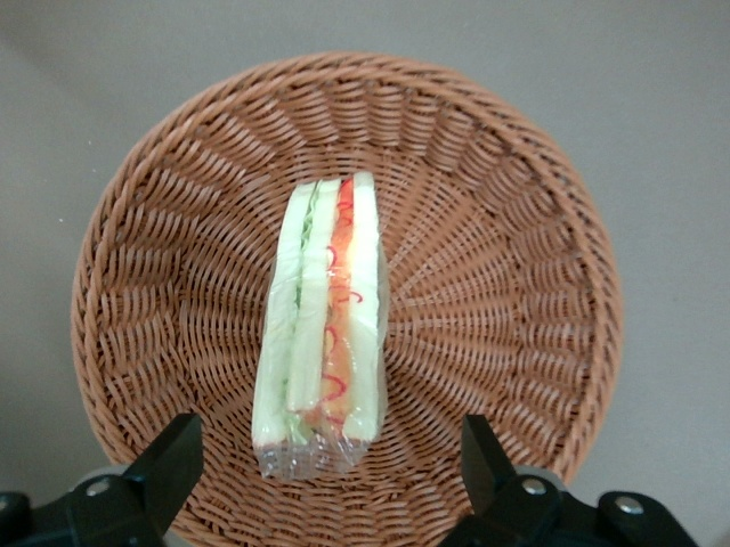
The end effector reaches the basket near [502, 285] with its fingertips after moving 4 inches right, 1 inch up and 5 inches forward.
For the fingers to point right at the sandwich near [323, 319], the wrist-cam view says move up.
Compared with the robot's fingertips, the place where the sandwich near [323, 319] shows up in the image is higher.
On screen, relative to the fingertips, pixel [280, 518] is lower.
